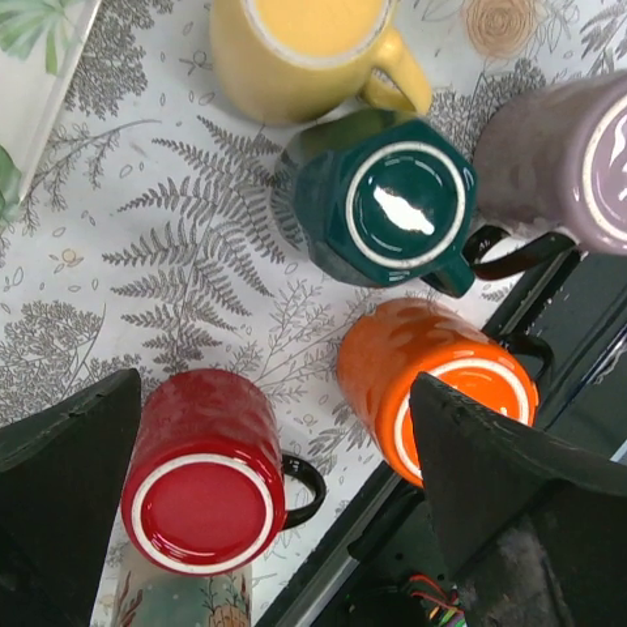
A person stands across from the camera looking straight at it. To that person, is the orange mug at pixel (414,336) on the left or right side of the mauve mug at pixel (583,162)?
Right

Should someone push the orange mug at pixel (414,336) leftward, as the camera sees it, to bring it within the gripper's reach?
Yes

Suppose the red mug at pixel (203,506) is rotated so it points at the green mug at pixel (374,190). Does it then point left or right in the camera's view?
Right

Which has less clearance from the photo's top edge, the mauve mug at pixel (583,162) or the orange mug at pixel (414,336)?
The mauve mug

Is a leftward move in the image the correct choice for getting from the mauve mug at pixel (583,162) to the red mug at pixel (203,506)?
Yes

